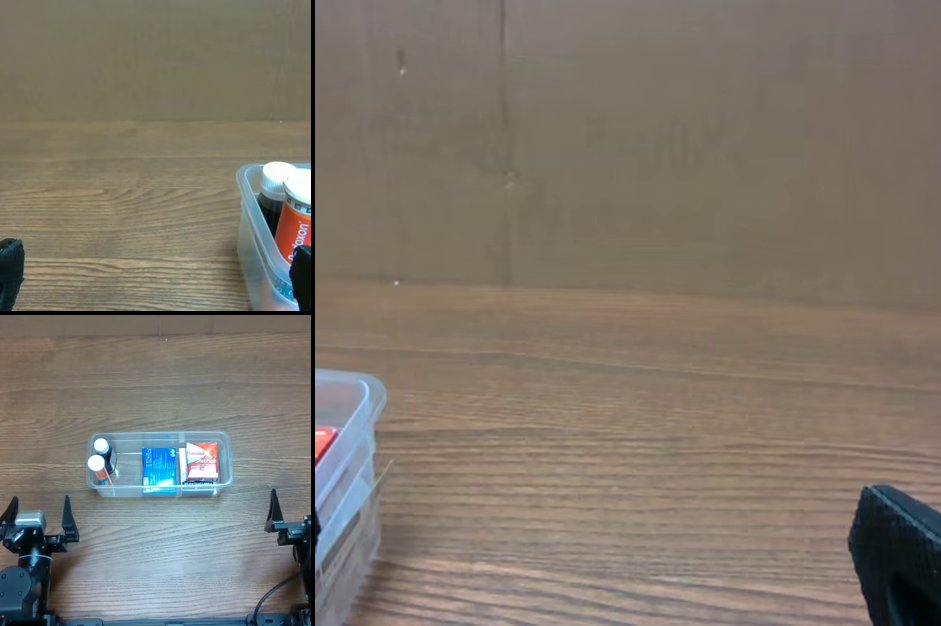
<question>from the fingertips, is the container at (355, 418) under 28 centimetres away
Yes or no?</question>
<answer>yes</answer>
